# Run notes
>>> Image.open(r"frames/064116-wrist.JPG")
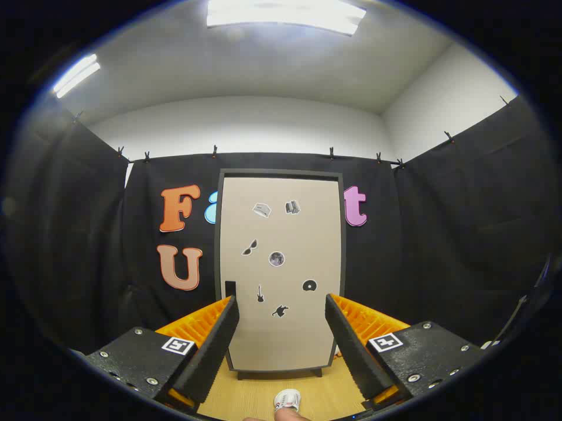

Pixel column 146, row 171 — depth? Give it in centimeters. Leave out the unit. 108.8
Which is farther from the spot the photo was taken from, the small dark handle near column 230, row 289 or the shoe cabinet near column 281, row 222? shoe cabinet
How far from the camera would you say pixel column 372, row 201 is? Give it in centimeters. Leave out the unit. 115.0
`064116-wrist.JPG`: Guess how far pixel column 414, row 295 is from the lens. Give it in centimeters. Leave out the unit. 88.2
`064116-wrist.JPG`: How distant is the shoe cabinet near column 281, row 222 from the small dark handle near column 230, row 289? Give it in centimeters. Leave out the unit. 25.2
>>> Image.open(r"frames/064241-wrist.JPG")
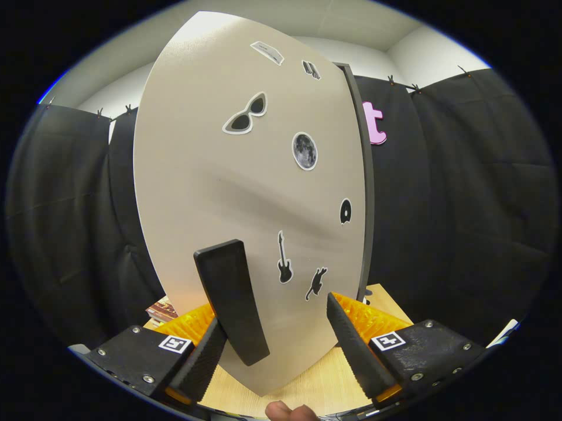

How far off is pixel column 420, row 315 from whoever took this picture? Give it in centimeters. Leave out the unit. 80.2
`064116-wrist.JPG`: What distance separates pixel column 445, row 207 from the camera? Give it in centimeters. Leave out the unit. 83.6
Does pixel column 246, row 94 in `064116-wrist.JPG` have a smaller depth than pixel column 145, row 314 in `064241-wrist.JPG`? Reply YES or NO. NO.
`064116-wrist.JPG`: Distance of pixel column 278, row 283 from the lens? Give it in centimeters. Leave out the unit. 48.8
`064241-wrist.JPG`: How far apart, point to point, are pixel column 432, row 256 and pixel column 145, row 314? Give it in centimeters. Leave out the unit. 175.1
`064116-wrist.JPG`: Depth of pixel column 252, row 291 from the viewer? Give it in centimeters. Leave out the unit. 47.8
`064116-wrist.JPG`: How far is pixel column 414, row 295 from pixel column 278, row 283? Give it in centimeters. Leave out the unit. 101.8
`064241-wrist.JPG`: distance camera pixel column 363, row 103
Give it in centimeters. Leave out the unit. 76.9
